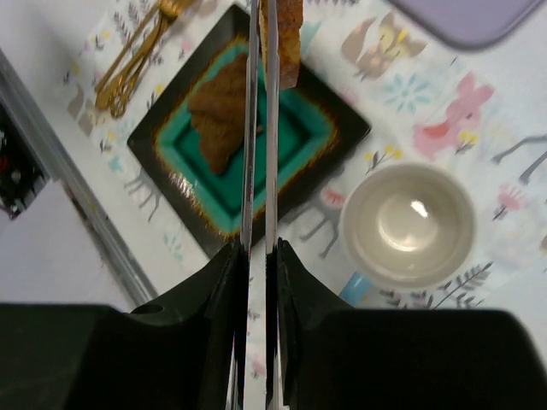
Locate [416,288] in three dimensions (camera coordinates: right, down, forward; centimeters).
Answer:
(8.8, 4.8, 20.6)

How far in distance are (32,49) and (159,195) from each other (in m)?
0.346

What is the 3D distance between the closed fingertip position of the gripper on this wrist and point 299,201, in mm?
181

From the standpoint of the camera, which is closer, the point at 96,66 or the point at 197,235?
the point at 197,235

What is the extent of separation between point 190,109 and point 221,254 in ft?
0.792

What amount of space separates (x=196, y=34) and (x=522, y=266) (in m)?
0.410

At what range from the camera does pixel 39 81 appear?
0.509m

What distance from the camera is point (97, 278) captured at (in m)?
0.448

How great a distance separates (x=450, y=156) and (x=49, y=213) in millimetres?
527

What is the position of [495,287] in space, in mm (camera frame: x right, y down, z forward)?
(184, 64, 275)

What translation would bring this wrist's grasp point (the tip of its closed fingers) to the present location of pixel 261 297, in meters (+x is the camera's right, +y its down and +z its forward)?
(-0.007, 0.076, 0.206)

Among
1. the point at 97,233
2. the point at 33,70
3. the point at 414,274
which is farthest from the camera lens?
the point at 33,70

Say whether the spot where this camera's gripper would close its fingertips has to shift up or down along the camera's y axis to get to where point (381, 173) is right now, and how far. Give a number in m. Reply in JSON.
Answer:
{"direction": "up", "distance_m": 0.040}

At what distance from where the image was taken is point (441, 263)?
0.669ft

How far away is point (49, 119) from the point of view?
0.498 m

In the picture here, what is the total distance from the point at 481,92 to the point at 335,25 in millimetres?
151

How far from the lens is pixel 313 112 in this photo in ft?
1.061

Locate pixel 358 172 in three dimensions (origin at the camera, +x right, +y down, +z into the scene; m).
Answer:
(0.081, -0.035, 0.319)

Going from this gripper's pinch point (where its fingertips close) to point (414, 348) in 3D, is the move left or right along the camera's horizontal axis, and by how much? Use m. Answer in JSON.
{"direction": "right", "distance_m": 0.020}

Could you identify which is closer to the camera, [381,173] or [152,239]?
[381,173]

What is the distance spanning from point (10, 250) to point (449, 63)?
0.646 m

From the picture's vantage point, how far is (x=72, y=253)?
0.468 meters

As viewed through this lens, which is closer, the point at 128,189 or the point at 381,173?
the point at 381,173

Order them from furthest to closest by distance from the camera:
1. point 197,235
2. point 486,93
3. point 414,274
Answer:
point 197,235, point 486,93, point 414,274

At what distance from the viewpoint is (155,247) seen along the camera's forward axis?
0.414 m

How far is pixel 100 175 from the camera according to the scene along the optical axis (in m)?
0.453

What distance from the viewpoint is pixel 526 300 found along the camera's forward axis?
0.267m
